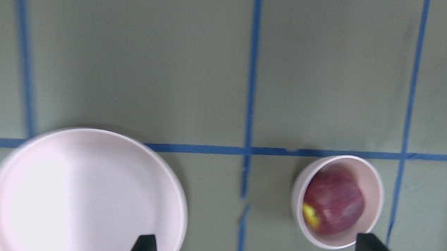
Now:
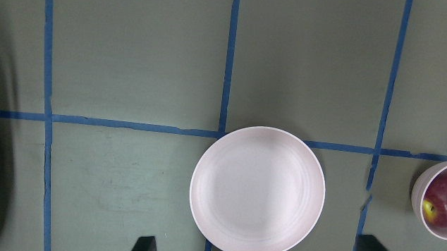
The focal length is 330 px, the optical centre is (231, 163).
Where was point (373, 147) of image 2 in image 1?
[241, 146]
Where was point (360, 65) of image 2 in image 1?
[213, 45]
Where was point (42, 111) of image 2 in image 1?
out of view
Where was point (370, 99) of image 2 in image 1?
[231, 87]
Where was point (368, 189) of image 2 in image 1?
[243, 197]
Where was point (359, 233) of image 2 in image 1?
[240, 250]
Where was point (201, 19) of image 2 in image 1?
out of view
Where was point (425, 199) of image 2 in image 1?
[305, 204]
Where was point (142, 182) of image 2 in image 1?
out of view
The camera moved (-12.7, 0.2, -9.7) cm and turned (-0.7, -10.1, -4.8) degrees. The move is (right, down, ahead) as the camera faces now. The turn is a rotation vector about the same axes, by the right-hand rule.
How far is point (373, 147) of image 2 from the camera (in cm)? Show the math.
Same point in image 1: (241, 146)
Lens distortion: small
Without the rotation = (241, 146) rotated by (0.7, 10.1, 4.8) degrees = (302, 145)
Parallax in x = 302 − 373 = -71 px
Pixels from centre = 302 − 231 = 71 px
Depth = (focal length × move right − pixels from centre × move ahead) / parallax = (330 × (-12.7) − 71 × (-9.7)) / (-71) = (-4191 − (-688.7)) / (-71) = -3502.3 / (-71) = 49.3 cm
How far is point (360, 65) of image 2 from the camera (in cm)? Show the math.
Same point in image 1: (213, 45)
Lens distortion: small
Without the rotation = (213, 45) rotated by (0.7, 10.1, 4.8) degrees = (282, 41)
Parallax in x = 282 − 360 = -78 px
Pixels from centre = 282 − 231 = 51 px
Depth = (focal length × move right − pixels from centre × move ahead) / parallax = (330 × (-12.7) − 51 × (-9.7)) / (-78) = (-4191 − (-494.7)) / (-78) = -3696.3 / (-78) = 47.4 cm
